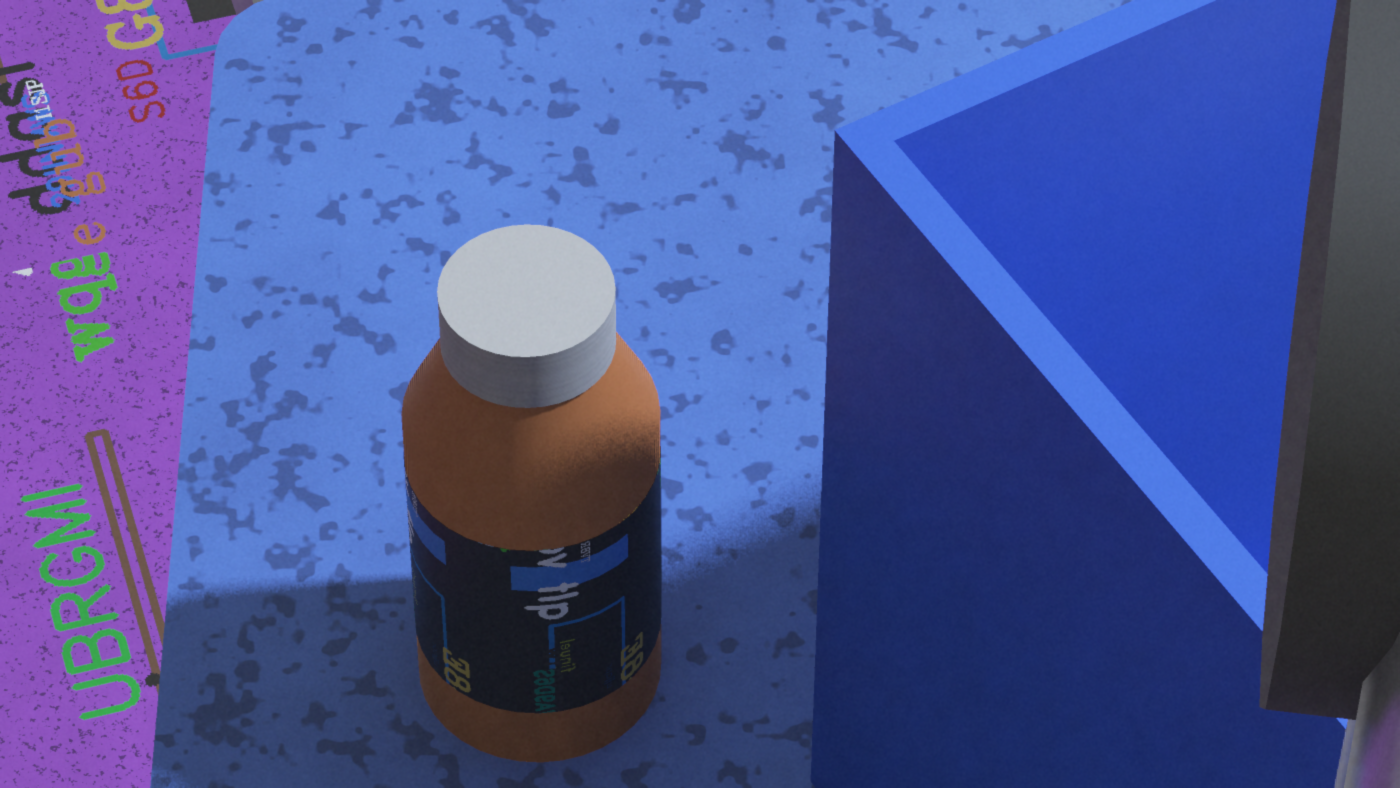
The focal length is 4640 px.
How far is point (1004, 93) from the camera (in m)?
0.719
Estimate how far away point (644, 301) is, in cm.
91.8
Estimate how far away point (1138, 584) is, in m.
0.681
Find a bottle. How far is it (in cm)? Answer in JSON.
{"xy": [534, 502], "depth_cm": 79.0}
